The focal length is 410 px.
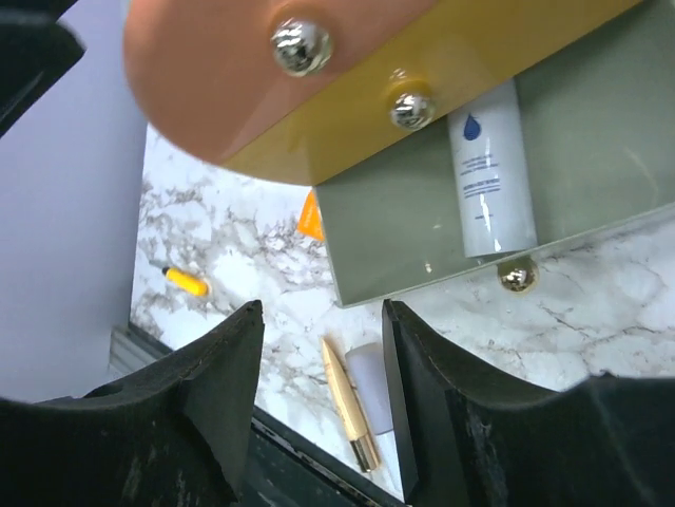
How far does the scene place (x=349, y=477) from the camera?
398 millimetres

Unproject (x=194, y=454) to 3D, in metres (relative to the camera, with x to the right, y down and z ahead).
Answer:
(-0.028, 0.038, 0.079)

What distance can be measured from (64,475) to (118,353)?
2.571 feet

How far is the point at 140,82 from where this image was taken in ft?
0.52

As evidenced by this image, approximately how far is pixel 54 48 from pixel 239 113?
0.254 feet

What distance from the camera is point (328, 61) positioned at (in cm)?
16.5

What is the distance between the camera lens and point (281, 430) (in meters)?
0.46

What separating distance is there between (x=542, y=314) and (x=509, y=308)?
0.02 m

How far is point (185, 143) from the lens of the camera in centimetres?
20.4

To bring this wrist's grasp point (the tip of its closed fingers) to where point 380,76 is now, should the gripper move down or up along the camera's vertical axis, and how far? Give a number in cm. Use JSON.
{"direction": "up", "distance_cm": 9.9}

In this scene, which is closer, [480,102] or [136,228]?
[480,102]

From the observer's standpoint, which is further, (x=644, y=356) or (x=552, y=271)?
(x=552, y=271)

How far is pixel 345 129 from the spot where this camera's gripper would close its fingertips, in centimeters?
11.2

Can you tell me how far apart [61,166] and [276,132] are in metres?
0.58

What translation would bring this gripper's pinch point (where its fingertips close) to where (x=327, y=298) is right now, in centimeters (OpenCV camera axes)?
(-0.7, 2.2, 26.3)

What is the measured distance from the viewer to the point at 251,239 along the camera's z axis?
0.49 metres

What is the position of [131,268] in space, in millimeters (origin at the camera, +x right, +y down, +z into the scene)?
(-379, 22, 743)

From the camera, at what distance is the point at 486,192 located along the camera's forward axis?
0.24 meters

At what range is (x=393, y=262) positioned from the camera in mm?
299

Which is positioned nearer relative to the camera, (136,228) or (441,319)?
(441,319)

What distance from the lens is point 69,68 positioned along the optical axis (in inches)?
5.01

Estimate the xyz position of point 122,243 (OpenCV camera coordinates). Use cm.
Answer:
(-38.3, -2.3, 72.3)

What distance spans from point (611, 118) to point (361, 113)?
162 mm

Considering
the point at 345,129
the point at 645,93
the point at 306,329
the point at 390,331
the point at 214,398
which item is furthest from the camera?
the point at 306,329

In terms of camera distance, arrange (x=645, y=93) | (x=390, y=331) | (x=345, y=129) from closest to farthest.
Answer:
(x=390, y=331) < (x=345, y=129) < (x=645, y=93)

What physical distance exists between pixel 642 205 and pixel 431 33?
0.17m

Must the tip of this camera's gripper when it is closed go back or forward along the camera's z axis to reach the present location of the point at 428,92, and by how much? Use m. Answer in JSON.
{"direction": "forward", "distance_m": 0.044}
